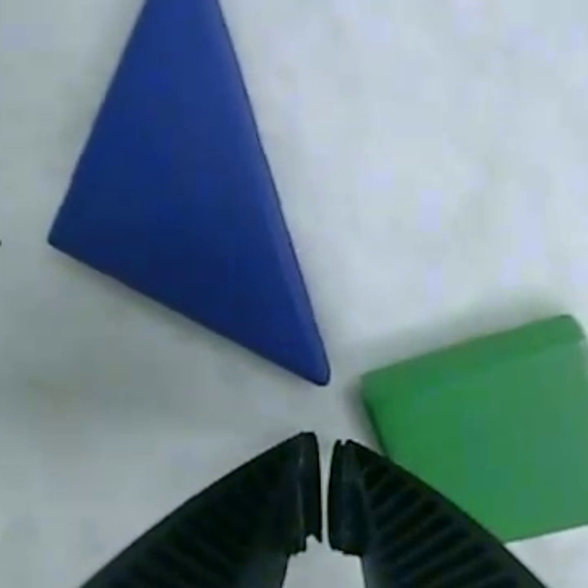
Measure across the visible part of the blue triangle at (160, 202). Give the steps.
Physical size ≈ 3.4 cm
Edges: (49, 237), (269, 170)
Size in pixels = sqrt((269 - 49)^2 + (237 - 170)^2) = 230 px
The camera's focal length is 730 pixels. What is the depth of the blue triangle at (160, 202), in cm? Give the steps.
Distance = focal length * physical size / size in pixels = 730 * 3.4 / 230 = 10.8 cm
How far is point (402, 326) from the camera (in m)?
0.118
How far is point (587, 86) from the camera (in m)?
0.102
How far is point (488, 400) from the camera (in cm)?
11.4
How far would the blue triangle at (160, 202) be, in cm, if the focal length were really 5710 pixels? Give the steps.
Distance = focal length * physical size / size in pixels = 5710 * 3.4 / 230 = 84.4 cm
